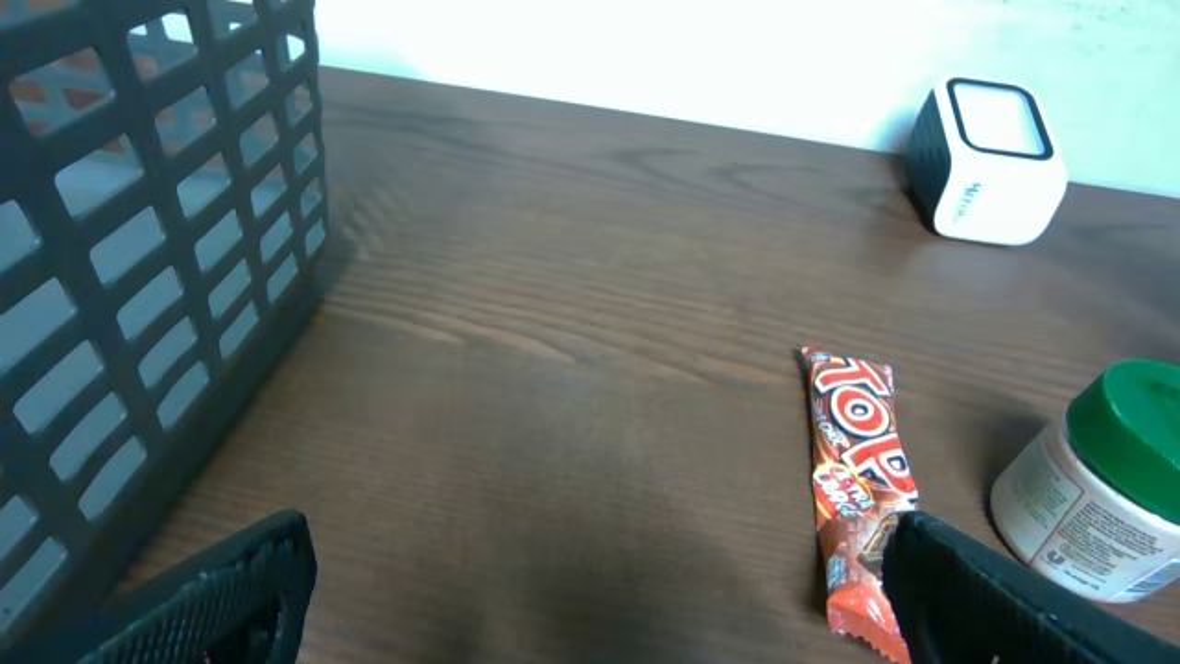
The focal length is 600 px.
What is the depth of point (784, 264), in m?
0.41
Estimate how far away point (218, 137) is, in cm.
19.9
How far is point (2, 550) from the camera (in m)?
0.16
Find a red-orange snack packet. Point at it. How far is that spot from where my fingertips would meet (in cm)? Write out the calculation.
Where the fingertips would meet: pixel (588, 545), depth: about 9.5 cm
Red-orange snack packet: pixel (861, 482), depth: about 26.8 cm
Ahead = object depth - fingertip depth = 26.8 - 9.5 = 17.3 cm
Right of the fingertips: about 12.1 cm
Down from the fingertips: about 3.3 cm
Distance = sqrt(ahead^2 + right^2 + down^2) = sqrt(17.3^2 + 12.1^2 + 3.3^2) = 21.4 cm
